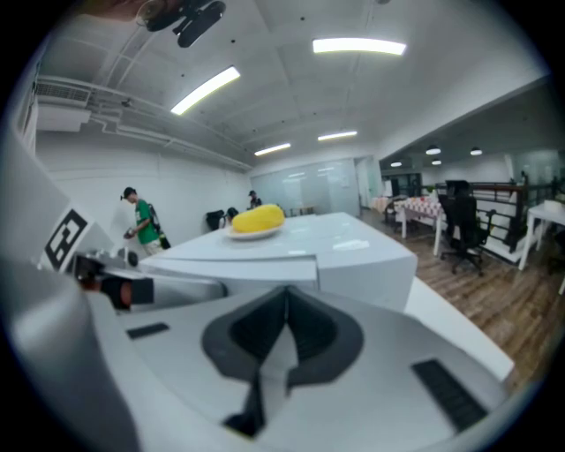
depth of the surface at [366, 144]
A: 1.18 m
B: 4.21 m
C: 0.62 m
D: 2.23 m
B

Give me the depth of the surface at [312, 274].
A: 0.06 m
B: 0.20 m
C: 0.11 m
C

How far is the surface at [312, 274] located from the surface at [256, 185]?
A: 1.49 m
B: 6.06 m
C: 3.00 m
B

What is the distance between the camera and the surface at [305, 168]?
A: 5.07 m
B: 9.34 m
A

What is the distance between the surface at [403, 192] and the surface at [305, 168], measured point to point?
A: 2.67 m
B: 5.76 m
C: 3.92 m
C

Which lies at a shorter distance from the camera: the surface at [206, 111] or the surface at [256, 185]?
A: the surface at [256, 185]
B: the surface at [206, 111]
B

